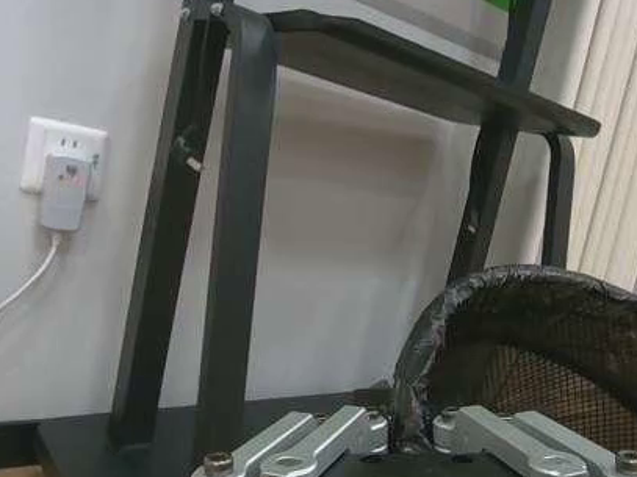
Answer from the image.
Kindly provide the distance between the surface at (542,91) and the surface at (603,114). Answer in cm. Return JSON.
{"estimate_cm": 11.5}
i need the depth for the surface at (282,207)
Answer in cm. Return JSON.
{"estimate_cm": 92.2}
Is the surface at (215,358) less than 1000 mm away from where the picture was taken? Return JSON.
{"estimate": true}
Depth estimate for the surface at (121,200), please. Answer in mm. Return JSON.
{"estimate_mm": 799}
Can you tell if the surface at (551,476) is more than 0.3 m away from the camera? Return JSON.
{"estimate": false}
